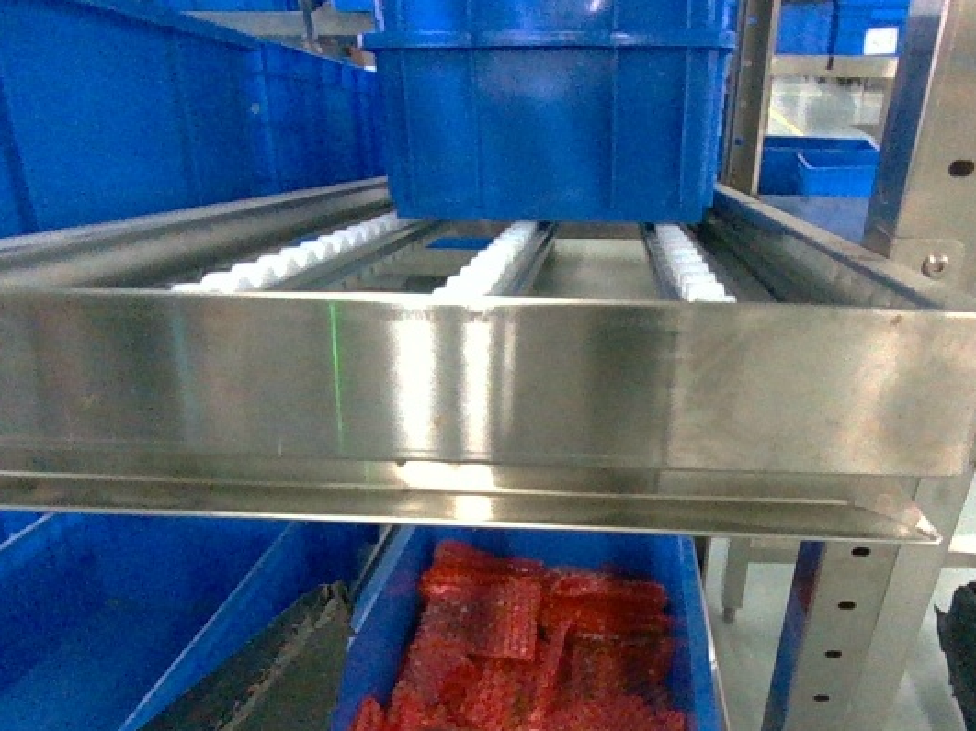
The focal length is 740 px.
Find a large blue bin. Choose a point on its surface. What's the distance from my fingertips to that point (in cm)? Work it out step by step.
Where the fingertips would meet: pixel (641, 604), depth ≈ 10.1 cm
Large blue bin: pixel (544, 100), depth ≈ 69.5 cm
Ahead = object depth - fingertip depth = 69.5 - 10.1 = 59.4 cm
Right of the fingertips ≈ -3.8 cm
Down from the fingertips ≈ -34.1 cm
Straight-line distance = √(ahead² + right² + down²) = √(59.4² + (-3.8)² + (-34.1)²) = 68.6 cm
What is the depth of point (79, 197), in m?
0.505
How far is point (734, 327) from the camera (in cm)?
27.3
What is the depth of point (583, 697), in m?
0.754
